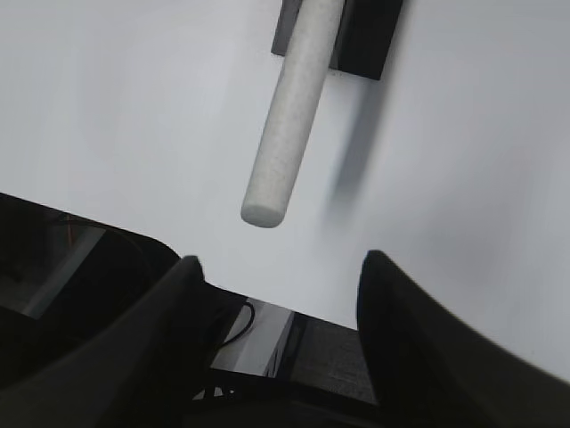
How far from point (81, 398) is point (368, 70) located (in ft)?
0.92

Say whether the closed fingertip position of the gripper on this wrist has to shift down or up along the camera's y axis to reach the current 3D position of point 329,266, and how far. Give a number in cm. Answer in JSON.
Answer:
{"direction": "down", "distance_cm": 2.8}

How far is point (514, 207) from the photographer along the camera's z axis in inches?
12.26

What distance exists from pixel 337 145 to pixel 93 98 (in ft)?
0.62

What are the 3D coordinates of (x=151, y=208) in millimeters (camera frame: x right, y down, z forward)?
(-107, 9, 348)

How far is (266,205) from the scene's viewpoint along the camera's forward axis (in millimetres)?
178

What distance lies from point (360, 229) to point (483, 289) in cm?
10.0

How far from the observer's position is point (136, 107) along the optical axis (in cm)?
33.4

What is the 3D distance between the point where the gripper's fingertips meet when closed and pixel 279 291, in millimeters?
232

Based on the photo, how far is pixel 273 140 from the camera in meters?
0.17

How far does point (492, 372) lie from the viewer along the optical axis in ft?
0.22

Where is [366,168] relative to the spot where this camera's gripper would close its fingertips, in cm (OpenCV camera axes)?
(6.0, -4.6, 19.9)

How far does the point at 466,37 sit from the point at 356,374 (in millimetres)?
916

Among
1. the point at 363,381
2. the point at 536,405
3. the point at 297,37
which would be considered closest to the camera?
the point at 536,405

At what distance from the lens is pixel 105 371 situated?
6.8cm

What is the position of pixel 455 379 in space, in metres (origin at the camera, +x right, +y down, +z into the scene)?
(0.025, 0.027, 0.066)

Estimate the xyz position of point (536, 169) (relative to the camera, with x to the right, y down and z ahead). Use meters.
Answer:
(0.173, -0.019, 0.304)

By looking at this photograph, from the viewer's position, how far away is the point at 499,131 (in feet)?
0.99

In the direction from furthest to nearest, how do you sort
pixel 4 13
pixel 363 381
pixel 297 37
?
pixel 363 381
pixel 4 13
pixel 297 37

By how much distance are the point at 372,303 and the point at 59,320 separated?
59.2 centimetres

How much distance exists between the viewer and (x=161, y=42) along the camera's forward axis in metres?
0.32

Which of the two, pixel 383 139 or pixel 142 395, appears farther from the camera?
pixel 383 139

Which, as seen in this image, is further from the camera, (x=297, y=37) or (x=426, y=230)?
(x=426, y=230)

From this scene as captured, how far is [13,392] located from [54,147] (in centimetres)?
32.7

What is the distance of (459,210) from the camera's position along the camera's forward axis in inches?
12.48

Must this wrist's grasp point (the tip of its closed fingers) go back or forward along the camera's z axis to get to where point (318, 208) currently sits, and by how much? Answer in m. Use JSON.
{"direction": "forward", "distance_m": 0.209}

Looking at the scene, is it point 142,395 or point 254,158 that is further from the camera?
point 254,158
